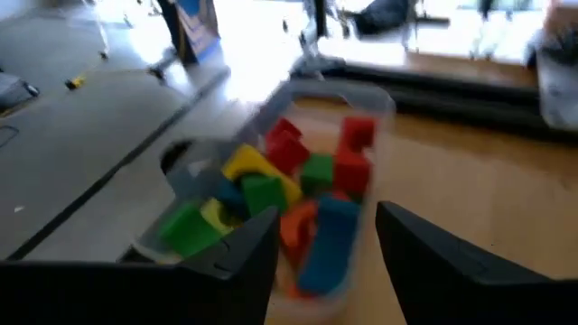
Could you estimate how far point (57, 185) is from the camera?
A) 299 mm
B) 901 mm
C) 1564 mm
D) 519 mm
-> C
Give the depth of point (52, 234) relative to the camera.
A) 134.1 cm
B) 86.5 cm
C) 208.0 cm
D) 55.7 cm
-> A
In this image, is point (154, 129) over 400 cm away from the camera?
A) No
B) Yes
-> A
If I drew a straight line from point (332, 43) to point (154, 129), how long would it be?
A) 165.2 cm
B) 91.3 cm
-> A
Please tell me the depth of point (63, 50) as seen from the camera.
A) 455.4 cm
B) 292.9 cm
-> B
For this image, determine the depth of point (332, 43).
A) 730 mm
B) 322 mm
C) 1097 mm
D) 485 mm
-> D
